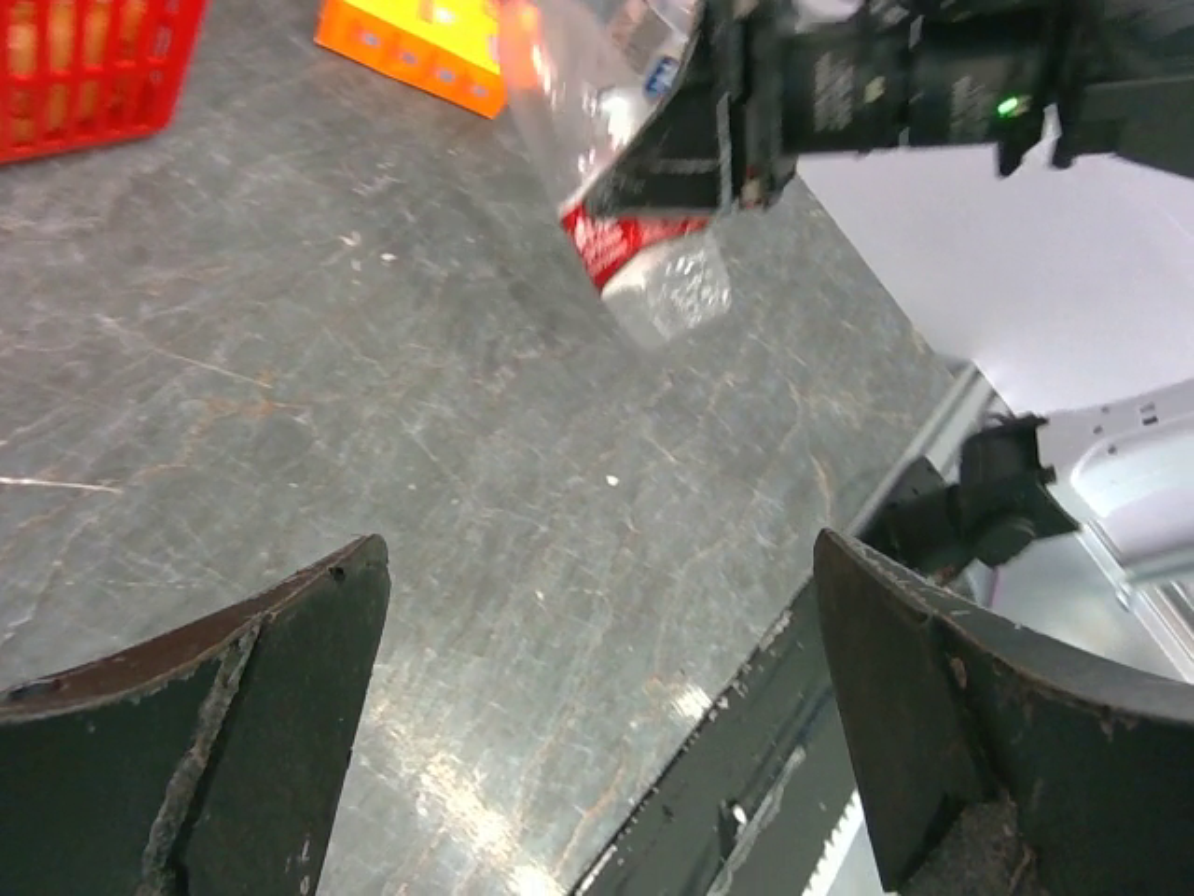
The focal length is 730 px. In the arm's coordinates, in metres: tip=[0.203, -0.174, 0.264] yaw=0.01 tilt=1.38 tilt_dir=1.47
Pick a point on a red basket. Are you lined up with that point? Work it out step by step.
Red basket: pixel (94, 70)
Going straight down, the gripper lands at: (341, 709)
Error right in the image ≈ -0.168 m
Error up in the image ≈ 0.263 m
Image right, in the arm's axes = (cos(yaw), sin(yaw)) = (cos(0.01), sin(0.01)) = (1.000, 0.010)
Image up, in the arm's axes = (-sin(yaw), cos(yaw)) = (-0.010, 1.000)
Move = error right × image right + error up × image up = -0.168 × (1.000, 0.010) + 0.263 × (-0.010, 1.000) = (-0.171, 0.261) m
Goal = tip + move = (0.203, -0.174) + (-0.171, 0.261) = (0.032, 0.087) m
Length of the move = √((-0.171)² + 0.261²) = 0.312 m
Lined up (within 0.02 m)? 0.312 ≥ 0.02, so no
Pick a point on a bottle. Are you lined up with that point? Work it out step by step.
Bottle: pixel (586, 79)
Going straight down, the gripper lands at: (341, 709)
Error right in the image ≈ 0.047 m
Error up in the image ≈ 0.298 m
Image right, in the arm's axes = (cos(yaw), sin(yaw)) = (cos(0.01), sin(0.01)) = (1.000, 0.010)
Image up, in the arm's axes = (-sin(yaw), cos(yaw)) = (-0.010, 1.000)
Move = error right × image right + error up × image up = 0.047 × (1.000, 0.010) + 0.298 × (-0.010, 1.000) = (0.044, 0.298) m
Goal = tip + move = (0.203, -0.174) + (0.044, 0.298) = (0.247, 0.124) m
Length of the move = √(0.044² + 0.298²) = 0.301 m
Lined up (within 0.02 m)? 0.301 ≥ 0.02, so no
